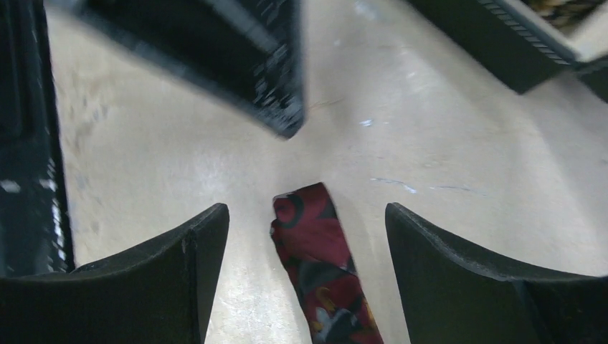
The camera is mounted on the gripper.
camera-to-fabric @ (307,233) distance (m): 0.166
